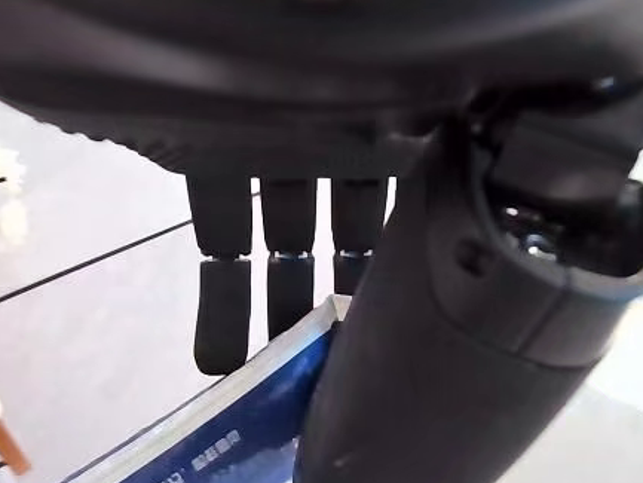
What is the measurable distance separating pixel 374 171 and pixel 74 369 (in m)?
0.574

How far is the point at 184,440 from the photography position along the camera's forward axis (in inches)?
4.00

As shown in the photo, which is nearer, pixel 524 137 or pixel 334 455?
pixel 524 137

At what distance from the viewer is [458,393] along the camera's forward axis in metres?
0.060

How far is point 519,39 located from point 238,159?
0.065 meters

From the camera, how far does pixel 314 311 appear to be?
124mm

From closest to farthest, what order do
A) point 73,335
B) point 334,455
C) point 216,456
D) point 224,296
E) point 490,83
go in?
point 490,83, point 334,455, point 216,456, point 224,296, point 73,335

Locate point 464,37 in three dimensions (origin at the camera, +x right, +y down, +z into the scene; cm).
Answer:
(1.3, -1.8, 4.3)

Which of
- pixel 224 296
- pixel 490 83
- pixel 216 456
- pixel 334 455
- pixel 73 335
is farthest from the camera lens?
pixel 73 335

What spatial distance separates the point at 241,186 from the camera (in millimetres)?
125

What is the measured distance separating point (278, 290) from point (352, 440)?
6.5 centimetres

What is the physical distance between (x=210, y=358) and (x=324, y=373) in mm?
56

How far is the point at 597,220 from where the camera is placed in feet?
0.182

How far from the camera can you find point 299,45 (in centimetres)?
4.5

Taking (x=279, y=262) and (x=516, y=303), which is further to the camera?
(x=279, y=262)

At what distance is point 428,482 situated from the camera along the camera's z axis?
0.069 metres

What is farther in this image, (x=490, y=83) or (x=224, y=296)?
(x=224, y=296)

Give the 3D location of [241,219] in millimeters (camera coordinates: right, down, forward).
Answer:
(-22, -6, 129)

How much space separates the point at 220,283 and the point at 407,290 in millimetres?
85

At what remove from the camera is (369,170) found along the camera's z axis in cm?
10.6

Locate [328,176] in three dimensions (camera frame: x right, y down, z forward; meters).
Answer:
(0.002, -0.015, 0.109)

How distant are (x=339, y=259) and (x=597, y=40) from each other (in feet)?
0.317

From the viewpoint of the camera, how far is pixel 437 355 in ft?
0.194
